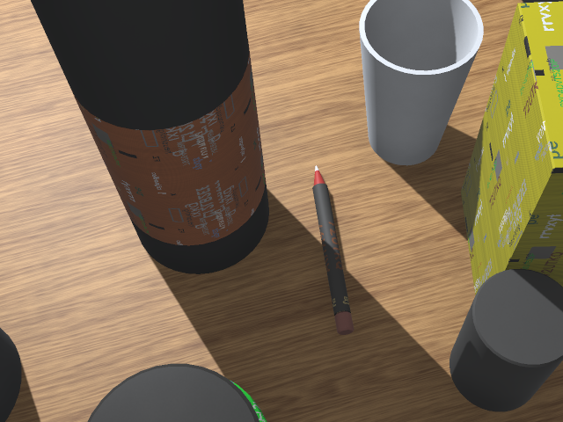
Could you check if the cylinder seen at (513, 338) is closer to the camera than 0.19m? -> no
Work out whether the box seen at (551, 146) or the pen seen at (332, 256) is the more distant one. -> the pen
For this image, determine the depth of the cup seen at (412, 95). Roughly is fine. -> ~0.44m
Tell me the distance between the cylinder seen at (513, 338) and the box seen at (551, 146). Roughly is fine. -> ~0.10m
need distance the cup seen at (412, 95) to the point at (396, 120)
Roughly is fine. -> ~0.03m
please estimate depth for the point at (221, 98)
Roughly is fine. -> ~0.35m
